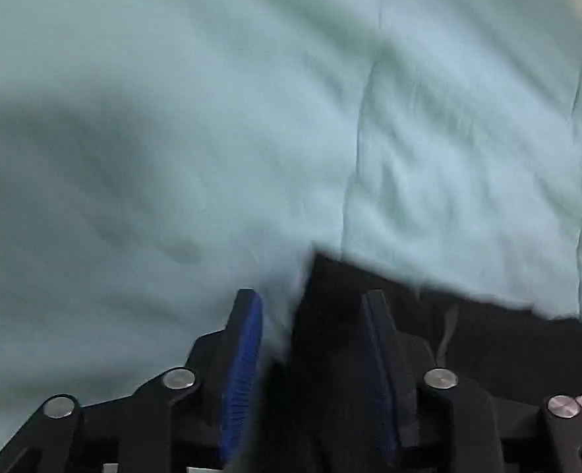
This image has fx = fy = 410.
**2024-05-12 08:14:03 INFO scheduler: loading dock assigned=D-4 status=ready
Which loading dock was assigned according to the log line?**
The assigned loading dock was D-4.

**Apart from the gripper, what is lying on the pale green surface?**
A black cloth-like item

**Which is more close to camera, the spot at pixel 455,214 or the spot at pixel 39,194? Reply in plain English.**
Closer: the spot at pixel 39,194

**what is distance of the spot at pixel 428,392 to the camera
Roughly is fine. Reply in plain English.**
The camera is 8 centimeters from the spot at pixel 428,392.

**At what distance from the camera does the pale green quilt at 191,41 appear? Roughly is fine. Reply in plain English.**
Somewhere near 20 centimeters.

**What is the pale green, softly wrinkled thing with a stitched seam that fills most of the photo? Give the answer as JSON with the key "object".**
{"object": "quilted fabric"}

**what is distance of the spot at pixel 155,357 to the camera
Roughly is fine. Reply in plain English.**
It's about 16 centimeters away.

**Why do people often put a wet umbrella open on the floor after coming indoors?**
They leave it open so that it can dry more quickly.

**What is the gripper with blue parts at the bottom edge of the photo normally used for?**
Grasping and holding objects

